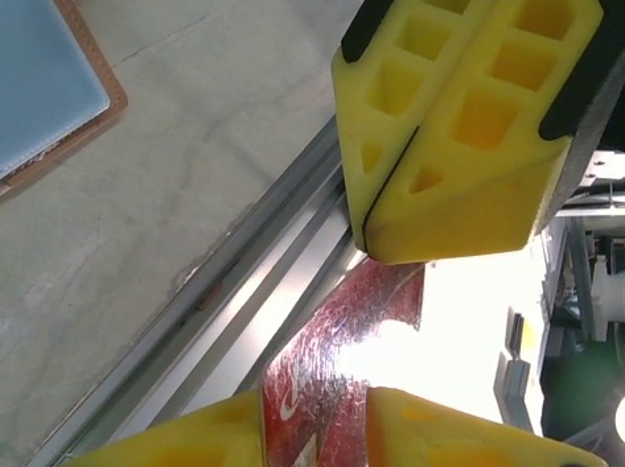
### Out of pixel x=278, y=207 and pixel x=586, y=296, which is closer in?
pixel x=278, y=207

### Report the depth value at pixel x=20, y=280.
~17.5 cm

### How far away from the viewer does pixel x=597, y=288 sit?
~124.4 cm

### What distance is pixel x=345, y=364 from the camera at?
~9.8 cm

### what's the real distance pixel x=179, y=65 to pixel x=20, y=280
~11.4 cm

